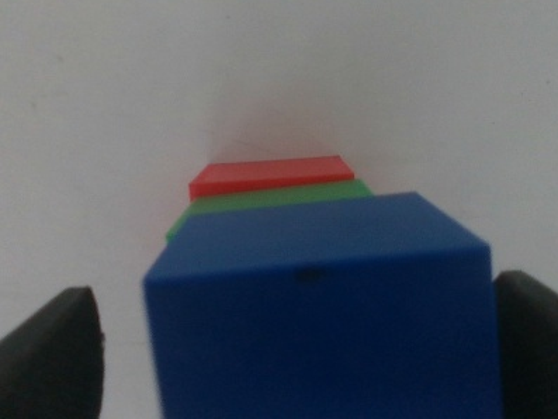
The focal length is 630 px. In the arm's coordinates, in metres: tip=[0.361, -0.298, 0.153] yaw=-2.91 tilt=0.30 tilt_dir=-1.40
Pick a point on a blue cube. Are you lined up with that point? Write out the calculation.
Blue cube: pixel (323, 311)
Where the gripper would land: (308, 322)
Error right in the image ≈ 0.002 m
Error up in the image ≈ 0.006 m
Image right, in the arm's axes = (cos(yaw), sin(yaw)) = (cos(-2.91), sin(-2.91)) = (-0.973, -0.230)
Image up, in the arm's axes = (-sin(yaw), cos(yaw)) = (0.230, -0.973)
Move = error right × image right + error up × image up = 0.002 × (-0.973, -0.230) + 0.006 × (0.230, -0.973) = (-0.001, -0.006) m
Goal = tip + move = (0.361, -0.298) + (-0.001, -0.006) = (0.360, -0.304) m
Length of the move = √((-0.001)² + (-0.006)²) = 0.006 m
Lined up (within 0.02 m)? 0.006 < 0.02, so yes
